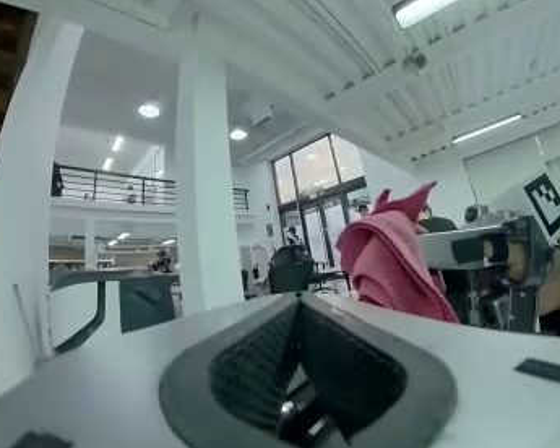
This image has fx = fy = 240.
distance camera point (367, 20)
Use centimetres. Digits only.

144

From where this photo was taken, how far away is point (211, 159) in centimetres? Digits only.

119

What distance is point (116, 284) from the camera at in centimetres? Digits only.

118

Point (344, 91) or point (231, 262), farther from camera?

point (344, 91)

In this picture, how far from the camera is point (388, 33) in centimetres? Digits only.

158

